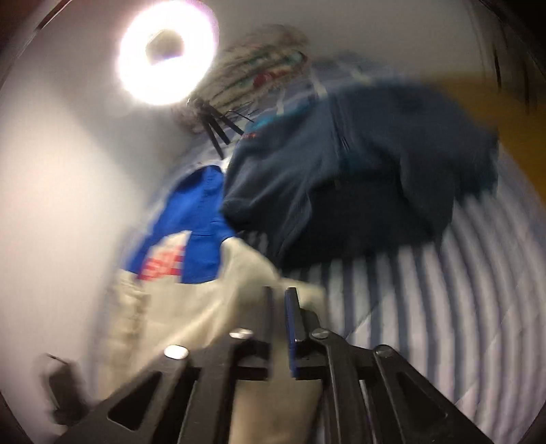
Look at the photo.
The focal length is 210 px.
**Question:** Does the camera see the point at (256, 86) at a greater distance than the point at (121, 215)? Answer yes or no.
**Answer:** yes

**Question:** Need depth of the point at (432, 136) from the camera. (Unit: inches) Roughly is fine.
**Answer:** about 5 in

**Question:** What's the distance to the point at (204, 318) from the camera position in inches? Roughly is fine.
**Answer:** about 8 in

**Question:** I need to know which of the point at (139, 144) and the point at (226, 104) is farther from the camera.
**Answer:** the point at (226, 104)

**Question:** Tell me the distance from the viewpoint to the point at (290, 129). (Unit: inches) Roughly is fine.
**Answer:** about 10 in

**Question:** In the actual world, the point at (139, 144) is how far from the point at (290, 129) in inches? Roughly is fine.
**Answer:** about 32 in

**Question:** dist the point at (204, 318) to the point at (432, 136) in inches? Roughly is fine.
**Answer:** about 11 in

